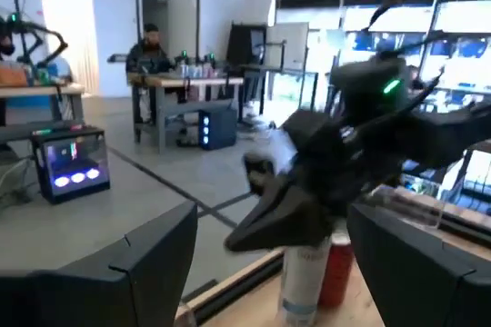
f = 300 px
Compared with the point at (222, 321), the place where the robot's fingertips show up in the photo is higher.
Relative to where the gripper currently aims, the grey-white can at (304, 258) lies 6.1 cm to the right and 18.1 cm down.
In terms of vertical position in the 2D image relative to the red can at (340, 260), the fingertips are further up.
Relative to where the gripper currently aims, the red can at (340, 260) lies 12.3 cm to the right and 21.7 cm down.
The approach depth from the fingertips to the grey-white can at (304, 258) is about 21.4 cm.
